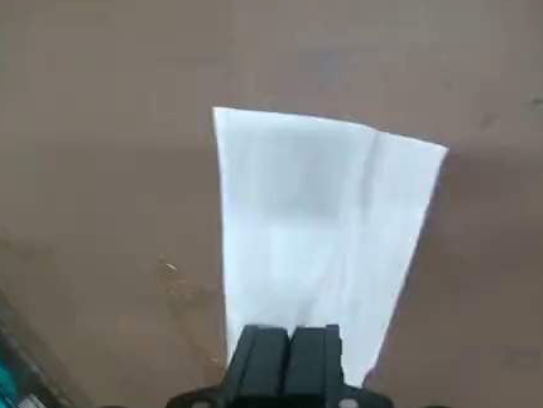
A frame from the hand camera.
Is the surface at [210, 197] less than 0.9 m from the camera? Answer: yes
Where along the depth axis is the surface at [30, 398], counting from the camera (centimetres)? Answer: 42.4
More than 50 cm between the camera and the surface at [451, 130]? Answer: no
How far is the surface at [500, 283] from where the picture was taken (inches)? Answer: 13.4
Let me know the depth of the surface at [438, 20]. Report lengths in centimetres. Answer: 31.3
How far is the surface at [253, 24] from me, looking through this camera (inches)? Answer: 13.3
